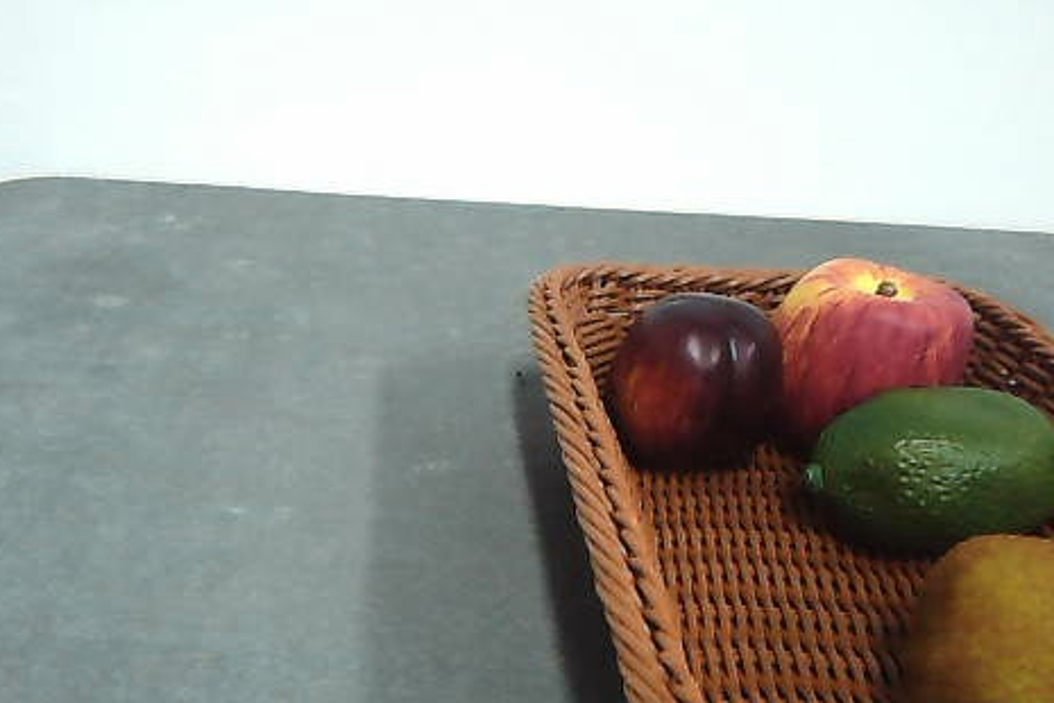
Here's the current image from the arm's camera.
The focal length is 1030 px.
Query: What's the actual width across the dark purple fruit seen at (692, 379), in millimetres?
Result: 61 millimetres
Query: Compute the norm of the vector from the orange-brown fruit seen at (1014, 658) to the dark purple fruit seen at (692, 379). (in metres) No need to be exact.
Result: 0.15 metres
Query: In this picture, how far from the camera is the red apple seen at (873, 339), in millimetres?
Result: 362 millimetres
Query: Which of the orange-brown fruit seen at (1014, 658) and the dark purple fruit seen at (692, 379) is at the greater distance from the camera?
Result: the dark purple fruit
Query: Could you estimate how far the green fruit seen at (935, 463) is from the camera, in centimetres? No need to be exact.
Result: 32 centimetres
